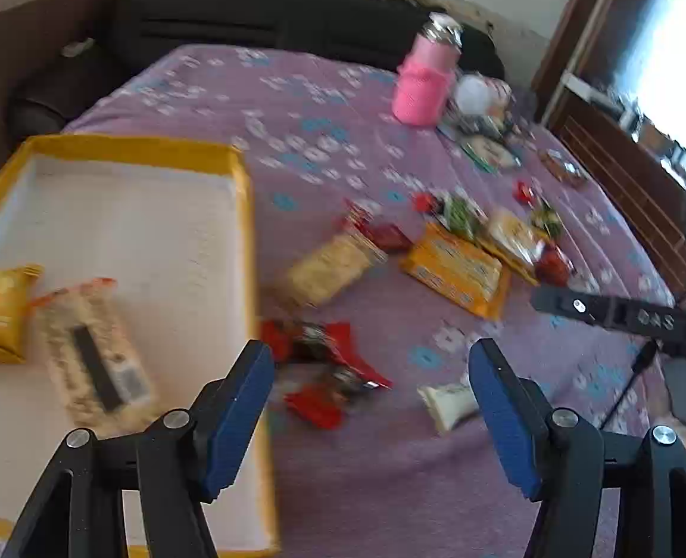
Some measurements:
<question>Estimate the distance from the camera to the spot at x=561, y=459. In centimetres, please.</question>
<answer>6.2</answer>
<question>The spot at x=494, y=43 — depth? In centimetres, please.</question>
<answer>150.2</answer>
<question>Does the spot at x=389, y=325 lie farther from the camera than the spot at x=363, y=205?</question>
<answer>nope</answer>
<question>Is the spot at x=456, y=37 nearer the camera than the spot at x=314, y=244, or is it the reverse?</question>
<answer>spot at x=314, y=244</answer>
